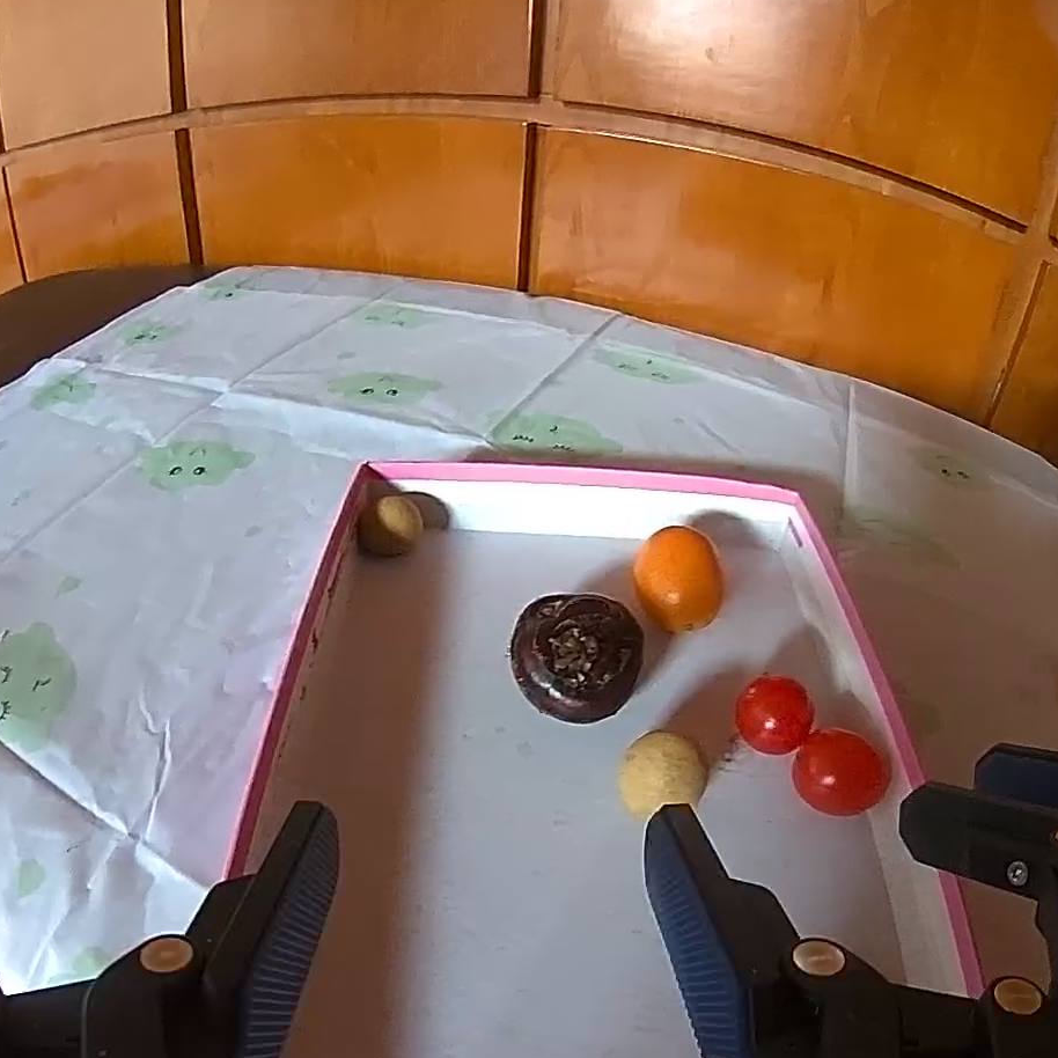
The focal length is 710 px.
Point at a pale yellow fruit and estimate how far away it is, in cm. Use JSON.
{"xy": [665, 770], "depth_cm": 18.7}
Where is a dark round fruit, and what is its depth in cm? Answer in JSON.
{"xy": [574, 649], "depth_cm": 21.5}
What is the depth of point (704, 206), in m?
0.437
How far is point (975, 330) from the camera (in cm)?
40.0
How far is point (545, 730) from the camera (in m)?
0.223
